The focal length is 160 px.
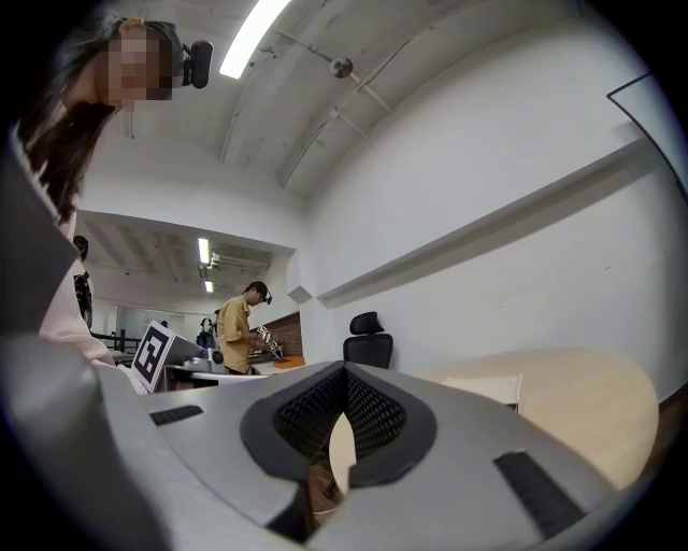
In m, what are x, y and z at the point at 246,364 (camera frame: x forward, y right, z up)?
(1.211, -0.883, -0.753)

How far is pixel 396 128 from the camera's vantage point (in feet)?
3.977

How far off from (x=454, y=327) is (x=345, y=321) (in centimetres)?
104.4

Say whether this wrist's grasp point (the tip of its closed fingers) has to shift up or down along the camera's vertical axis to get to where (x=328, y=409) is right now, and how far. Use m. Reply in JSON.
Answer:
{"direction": "down", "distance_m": 0.031}

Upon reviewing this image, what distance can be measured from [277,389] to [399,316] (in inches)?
48.56

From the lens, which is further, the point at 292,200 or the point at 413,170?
the point at 292,200

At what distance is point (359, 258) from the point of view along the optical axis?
139.1 cm

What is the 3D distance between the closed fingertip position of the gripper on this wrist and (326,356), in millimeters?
1801

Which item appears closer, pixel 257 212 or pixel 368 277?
pixel 368 277

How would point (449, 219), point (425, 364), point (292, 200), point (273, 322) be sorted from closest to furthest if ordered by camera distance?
point (449, 219) → point (425, 364) → point (292, 200) → point (273, 322)

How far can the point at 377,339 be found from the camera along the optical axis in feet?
4.068

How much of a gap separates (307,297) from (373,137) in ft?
6.479

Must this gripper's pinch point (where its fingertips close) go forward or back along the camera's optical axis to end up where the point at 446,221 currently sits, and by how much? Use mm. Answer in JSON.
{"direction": "forward", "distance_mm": 747}

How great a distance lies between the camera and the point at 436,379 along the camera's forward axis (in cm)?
65.7

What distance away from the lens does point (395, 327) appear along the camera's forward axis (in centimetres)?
121.9

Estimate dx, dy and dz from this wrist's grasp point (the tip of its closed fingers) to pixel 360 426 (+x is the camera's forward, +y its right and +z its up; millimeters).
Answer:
(-25, 15, -40)

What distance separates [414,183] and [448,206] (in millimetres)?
346

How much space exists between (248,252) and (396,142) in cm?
392.4

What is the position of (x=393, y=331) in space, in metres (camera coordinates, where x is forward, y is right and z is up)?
(1.220, 0.365, -0.417)

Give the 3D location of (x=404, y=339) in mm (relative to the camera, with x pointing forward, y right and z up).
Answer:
(1138, 426, -453)

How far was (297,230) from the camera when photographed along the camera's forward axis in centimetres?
210.9

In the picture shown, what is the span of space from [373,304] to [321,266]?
2.507 feet

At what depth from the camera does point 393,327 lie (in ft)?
4.015

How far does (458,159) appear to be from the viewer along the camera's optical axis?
31.27 inches

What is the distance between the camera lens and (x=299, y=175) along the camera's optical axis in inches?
81.26

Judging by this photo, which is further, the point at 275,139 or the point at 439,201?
the point at 275,139

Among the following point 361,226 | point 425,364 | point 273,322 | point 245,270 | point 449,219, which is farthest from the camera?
point 245,270
